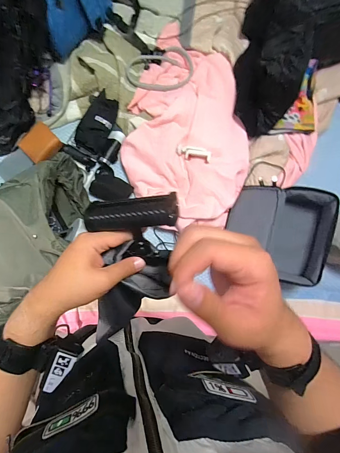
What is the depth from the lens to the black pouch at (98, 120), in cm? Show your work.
Edge pixels: (114, 99), (88, 152)
Real span across the view ≈ 18.6 cm
Span in pixels = √((114 − 88)² + (152 − 99)²) = 59 px
Focal length ≈ 270 px
Distance = focal length × real span / span in pixels = 270 × 18.6 / 59 = 85.1 cm
